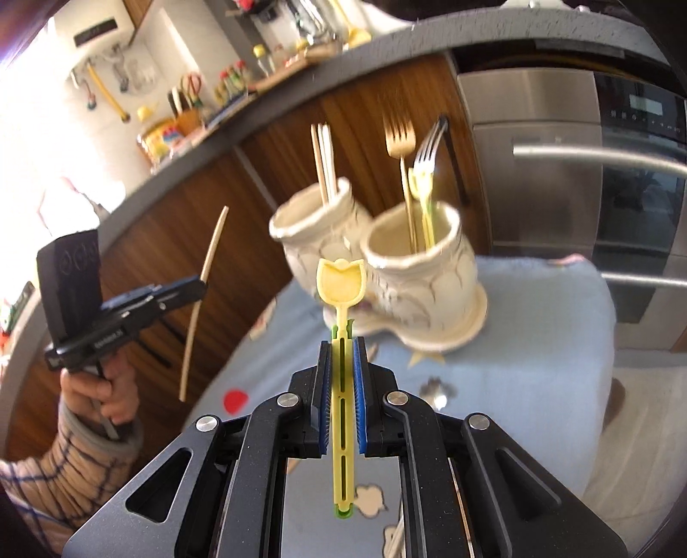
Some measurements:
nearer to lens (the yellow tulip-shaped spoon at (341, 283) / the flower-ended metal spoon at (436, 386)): the yellow tulip-shaped spoon
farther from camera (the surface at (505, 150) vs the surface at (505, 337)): the surface at (505, 150)
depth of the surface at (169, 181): 389 mm
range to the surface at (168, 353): 432 mm
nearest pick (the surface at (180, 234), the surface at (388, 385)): the surface at (388, 385)
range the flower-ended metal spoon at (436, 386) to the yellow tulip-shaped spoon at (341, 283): 148 mm
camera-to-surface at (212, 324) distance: 514 mm
